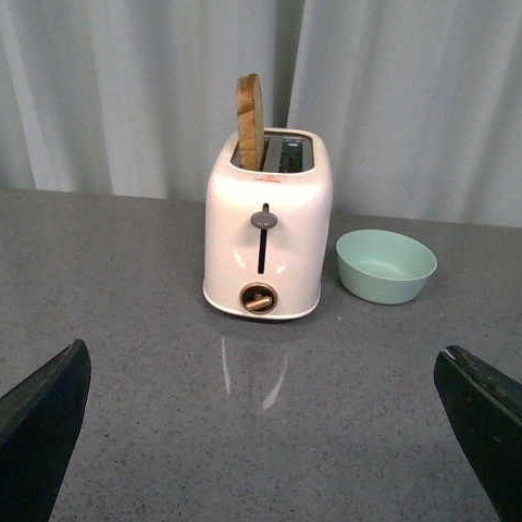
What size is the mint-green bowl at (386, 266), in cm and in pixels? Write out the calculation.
Real size ~ 11.4 cm
Edges: (338, 266), (436, 266)
Apparent size = 436 - 338 = 98 px
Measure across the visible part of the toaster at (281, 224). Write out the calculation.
Real size ~ 12.0 cm
Edges: (206, 217), (327, 229)
Apparent size = sqrt((327 - 206)**2 + (229 - 217)**2) = 122 px
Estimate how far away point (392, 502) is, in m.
0.31
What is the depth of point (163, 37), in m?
0.64
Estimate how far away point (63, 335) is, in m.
0.46
